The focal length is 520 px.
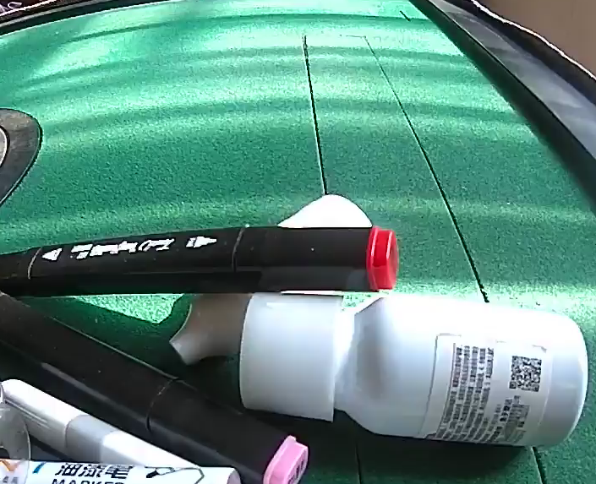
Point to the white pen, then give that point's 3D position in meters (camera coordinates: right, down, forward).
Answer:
[106, 483], at (-0.038, 0.045, 0.089)

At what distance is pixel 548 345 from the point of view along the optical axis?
0.342ft

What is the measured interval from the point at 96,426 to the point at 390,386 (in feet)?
0.231

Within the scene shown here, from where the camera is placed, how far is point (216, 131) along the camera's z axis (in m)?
0.257

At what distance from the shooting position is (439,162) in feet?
0.768

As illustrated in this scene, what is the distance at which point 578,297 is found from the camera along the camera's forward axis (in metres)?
0.166

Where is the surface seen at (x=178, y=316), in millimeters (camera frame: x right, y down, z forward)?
(-37, 22, 157)

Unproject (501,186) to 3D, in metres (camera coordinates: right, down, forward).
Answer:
(0.090, -0.029, 0.221)

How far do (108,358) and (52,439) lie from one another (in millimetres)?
26

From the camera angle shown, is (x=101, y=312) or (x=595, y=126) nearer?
(x=101, y=312)

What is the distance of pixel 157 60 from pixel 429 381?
1.084ft

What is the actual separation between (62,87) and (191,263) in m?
0.277

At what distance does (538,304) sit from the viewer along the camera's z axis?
16.3 cm

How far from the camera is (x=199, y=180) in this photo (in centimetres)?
22.0

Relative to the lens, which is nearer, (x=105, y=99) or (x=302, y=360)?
(x=302, y=360)

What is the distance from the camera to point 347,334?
111 millimetres

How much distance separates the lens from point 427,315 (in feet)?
0.362
